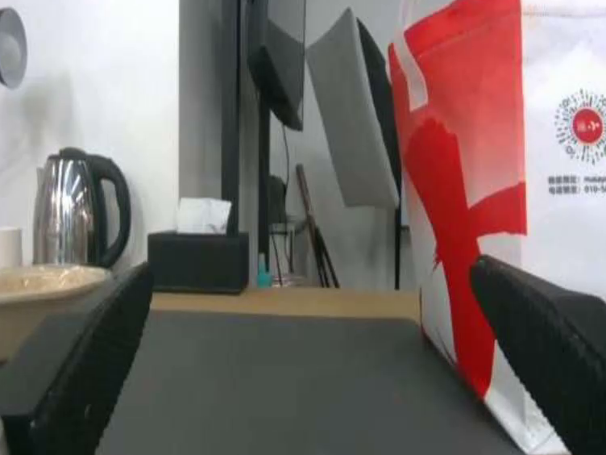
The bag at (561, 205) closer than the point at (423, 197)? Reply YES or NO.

YES

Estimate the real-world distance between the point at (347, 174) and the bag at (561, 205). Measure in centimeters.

189.3 cm

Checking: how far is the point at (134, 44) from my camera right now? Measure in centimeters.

91.9 cm

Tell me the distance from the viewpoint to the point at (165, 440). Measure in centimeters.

29.9 cm

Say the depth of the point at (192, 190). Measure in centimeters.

99.8 cm

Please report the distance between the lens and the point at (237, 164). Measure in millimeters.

1045 mm

